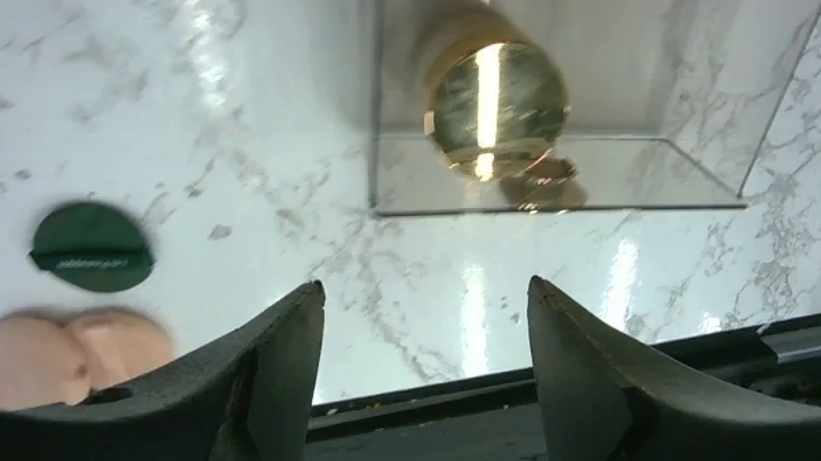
In which direction and by how much should the end effector translate sideways to align with the dark green compact at (x=89, y=244)? I need it in millimeters. Leave out the unit. Use signs: + is right.
-158

Going 110 mm along the direction the fingers point: short of the dark green compact at (x=89, y=244) still? Answer yes or no.
no

